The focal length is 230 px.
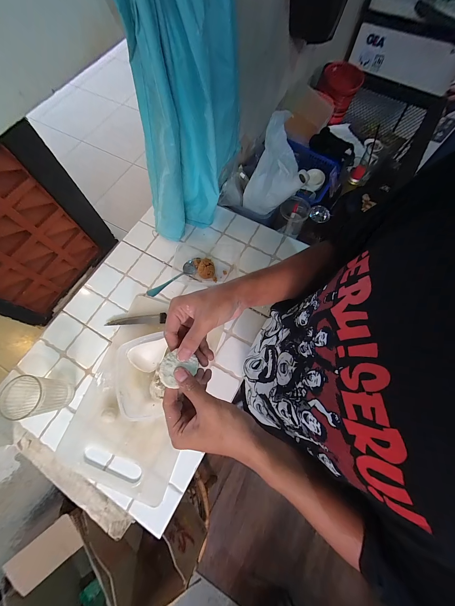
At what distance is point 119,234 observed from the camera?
176.3 cm

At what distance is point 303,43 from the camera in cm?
80.1

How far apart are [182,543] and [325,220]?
1.18 metres

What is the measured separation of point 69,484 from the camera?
48.7cm

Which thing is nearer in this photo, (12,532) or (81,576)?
(12,532)

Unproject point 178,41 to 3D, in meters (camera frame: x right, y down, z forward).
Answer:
(-0.073, -0.389, 0.343)

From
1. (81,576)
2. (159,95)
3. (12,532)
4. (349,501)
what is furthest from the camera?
(81,576)

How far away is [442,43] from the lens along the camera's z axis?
1328 mm

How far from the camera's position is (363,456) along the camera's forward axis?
202 mm

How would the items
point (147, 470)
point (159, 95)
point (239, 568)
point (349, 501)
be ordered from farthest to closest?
point (239, 568), point (147, 470), point (159, 95), point (349, 501)

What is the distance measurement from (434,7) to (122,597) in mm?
2972

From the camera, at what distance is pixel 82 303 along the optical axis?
616 mm

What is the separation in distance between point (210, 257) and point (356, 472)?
1.821 ft

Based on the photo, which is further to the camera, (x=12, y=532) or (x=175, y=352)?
(x=12, y=532)

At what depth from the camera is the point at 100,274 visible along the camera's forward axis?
643mm

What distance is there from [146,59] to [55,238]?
4.369ft

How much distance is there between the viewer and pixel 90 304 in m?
0.61

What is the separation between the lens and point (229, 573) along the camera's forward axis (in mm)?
1066

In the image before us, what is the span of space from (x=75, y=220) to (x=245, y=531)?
1.98 meters

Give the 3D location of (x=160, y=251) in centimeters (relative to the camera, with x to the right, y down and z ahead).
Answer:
(-19.2, -14.8, 66.5)

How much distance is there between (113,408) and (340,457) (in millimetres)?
462

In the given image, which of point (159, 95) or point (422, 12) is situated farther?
point (422, 12)

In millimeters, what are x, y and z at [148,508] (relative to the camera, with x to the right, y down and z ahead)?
(-157, 411, 460)
